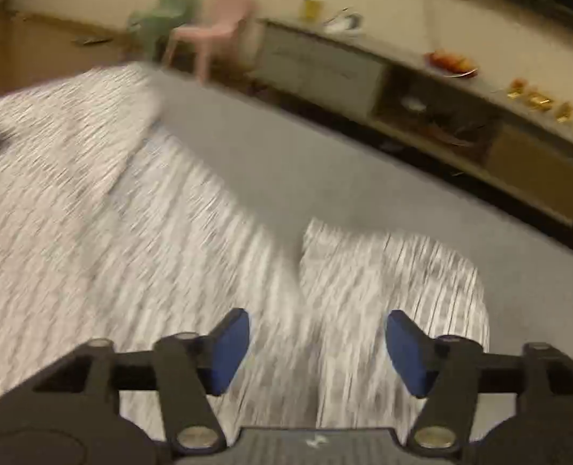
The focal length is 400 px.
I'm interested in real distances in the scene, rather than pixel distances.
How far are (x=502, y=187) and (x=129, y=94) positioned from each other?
1.282m

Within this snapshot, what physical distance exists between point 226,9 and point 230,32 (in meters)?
0.237

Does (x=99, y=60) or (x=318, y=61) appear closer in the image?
(x=318, y=61)

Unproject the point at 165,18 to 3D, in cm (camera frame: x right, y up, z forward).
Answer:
(-70.1, 119.3, 195.8)

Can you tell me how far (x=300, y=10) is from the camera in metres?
1.787

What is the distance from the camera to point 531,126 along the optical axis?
46.69 inches

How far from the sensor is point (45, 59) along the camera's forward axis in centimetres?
196.5

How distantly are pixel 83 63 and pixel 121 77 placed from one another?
1808 mm

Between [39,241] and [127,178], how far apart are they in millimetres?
110

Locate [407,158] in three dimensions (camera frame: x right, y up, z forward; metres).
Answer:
(0.503, 0.311, 1.607)

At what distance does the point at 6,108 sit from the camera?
0.430 metres

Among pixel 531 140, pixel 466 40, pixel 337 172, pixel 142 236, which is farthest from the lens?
pixel 466 40

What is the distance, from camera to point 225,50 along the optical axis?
6.420ft

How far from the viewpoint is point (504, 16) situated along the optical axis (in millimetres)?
1289

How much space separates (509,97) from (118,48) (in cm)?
228.6

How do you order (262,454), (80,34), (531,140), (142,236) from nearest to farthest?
(262,454)
(142,236)
(531,140)
(80,34)

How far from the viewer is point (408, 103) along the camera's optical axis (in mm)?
1506

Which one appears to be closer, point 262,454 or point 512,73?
point 262,454

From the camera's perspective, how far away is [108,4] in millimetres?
2457

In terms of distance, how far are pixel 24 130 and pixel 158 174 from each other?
0.202 m

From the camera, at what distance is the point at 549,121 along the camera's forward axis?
120.7 cm

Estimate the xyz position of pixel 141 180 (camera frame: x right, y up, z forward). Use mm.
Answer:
(-135, 48, 354)

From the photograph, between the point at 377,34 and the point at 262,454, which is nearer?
the point at 262,454
